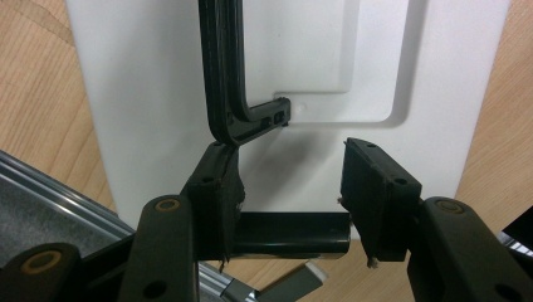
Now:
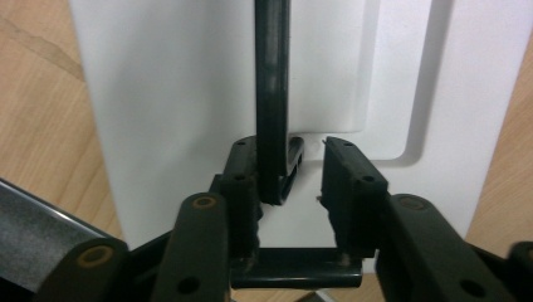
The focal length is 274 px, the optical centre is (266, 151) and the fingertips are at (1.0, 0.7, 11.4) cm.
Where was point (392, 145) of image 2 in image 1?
[379, 107]
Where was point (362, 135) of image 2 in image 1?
[349, 95]
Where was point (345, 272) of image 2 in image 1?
[334, 238]
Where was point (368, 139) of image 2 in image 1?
[354, 98]
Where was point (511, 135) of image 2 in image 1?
[498, 102]
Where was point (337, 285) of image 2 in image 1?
[325, 248]
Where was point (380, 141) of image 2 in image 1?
[366, 101]
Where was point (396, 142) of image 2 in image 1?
[383, 105]
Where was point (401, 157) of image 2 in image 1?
[388, 120]
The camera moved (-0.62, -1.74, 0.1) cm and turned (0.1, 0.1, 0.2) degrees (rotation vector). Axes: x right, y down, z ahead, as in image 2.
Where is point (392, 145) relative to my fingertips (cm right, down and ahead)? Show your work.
In image 1: (379, 107)
Lens distortion: small
Without the rotation = (379, 107) rotated by (-0.1, -0.1, -0.2) degrees = (378, 107)
Shift in y = 107 - 145 = -38 px
Pixels from centre = 107 - 151 = -44 px
Depth = (focal length × move down - pixels from centre × move ahead) / shift = (274 × (-1.74) - (-44) × 0.1) / (-38) = (-476.76 - (-4.4)) / (-38) = -472.36 / (-38) = 12.4 cm
Right of the camera = (x - centre x) × depth / focal length = (392 - 266) × 12.4 / 274 = 5.7 cm
Down from the camera = (y - centre y) × depth / focal length = (145 - 151) × 12.4 / 274 = -0.3 cm
Offset = (right, down, depth) - fingertips = (5.7, -0.3, 12.4) - (1.0, 0.7, 11.4) = (4.7, -1.0, 1.0) cm
Is that point where the fingertips would close? maybe
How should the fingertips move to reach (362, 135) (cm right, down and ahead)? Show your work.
In image 1: (349, 95)
Lens distortion: small
Without the rotation = (349, 95) rotated by (-0.1, -0.1, -0.2) degrees = (348, 95)
Shift in y = 95 - 135 = -40 px
Pixels from centre = 95 - 151 = -56 px
Depth = (focal length × move down - pixels from centre × move ahead) / shift = (274 × (-1.74) - (-56) × 0.1) / (-40) = (-476.76 - (-5.6)) / (-40) = -471.16 / (-40) = 11.8 cm
Right of the camera = (x - centre x) × depth / focal length = (362 - 266) × 11.8 / 274 = 4.1 cm
Down from the camera = (y - centre y) × depth / focal length = (135 - 151) × 11.8 / 274 = -0.7 cm
Offset = (right, down, depth) - fingertips = (4.1, -0.7, 11.8) - (1.0, 0.7, 11.4) = (3.1, -1.4, 0.4) cm
Is that point where the fingertips would close? maybe
